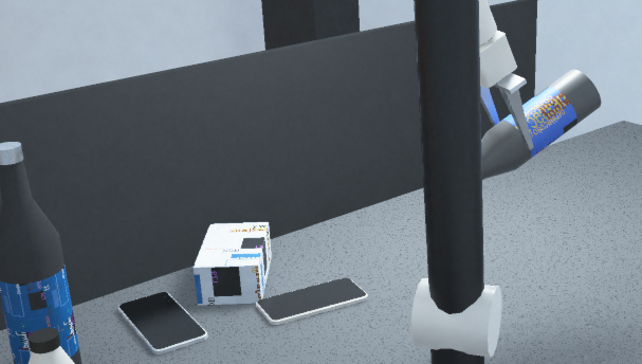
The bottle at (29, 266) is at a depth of 106 centimetres.
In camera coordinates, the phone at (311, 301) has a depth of 129 centimetres.
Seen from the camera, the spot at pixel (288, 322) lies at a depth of 125 centimetres.
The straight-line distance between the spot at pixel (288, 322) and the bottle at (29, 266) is 35 centimetres.
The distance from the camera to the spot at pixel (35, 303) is 108 centimetres.
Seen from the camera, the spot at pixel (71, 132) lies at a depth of 155 centimetres.
